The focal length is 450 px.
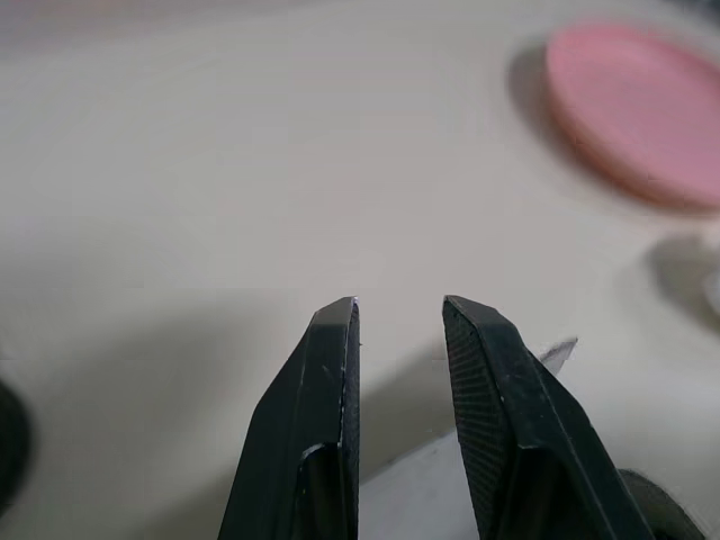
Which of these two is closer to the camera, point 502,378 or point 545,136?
point 502,378

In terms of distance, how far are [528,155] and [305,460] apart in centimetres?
27.1

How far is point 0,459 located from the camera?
0.142 metres

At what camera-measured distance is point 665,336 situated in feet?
0.738

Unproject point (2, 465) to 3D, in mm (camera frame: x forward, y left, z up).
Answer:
(142, 116, -62)

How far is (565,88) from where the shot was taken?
0.311 m

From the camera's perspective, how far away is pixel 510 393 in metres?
0.065

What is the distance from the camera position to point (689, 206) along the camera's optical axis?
10.82 inches

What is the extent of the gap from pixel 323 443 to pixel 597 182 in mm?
283

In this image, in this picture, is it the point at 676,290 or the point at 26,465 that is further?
the point at 676,290

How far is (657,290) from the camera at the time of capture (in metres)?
0.241

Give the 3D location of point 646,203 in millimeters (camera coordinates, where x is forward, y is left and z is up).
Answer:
(279, -182, 44)

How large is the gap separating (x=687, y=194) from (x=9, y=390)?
0.353 m

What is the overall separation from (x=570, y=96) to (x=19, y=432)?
36.0 cm

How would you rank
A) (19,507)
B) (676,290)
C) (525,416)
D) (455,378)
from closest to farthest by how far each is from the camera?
(525,416), (455,378), (19,507), (676,290)

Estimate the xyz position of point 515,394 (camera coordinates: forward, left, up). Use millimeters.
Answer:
(65, -23, -18)

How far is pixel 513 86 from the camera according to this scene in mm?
324

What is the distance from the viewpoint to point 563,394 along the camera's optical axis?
67 millimetres

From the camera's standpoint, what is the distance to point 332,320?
83 mm

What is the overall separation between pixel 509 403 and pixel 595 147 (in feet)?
0.853

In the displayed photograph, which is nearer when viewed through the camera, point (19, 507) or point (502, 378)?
point (502, 378)

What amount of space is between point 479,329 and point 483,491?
1.04 inches

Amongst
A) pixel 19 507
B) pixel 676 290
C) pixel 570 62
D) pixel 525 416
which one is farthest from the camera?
pixel 570 62
